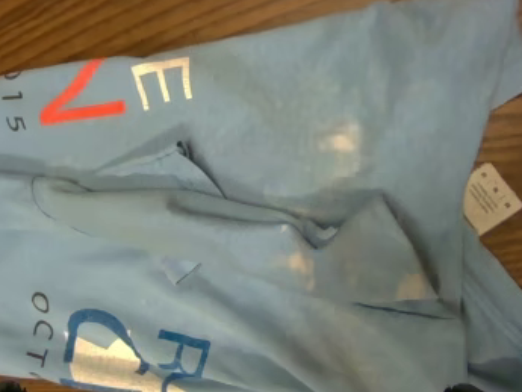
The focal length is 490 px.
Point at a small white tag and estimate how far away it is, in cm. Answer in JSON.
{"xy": [490, 202], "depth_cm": 22.8}
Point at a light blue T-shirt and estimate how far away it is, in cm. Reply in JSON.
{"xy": [162, 226], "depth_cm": 24.8}
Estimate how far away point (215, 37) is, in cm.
25.8
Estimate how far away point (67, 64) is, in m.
0.276
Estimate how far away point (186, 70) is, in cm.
24.4
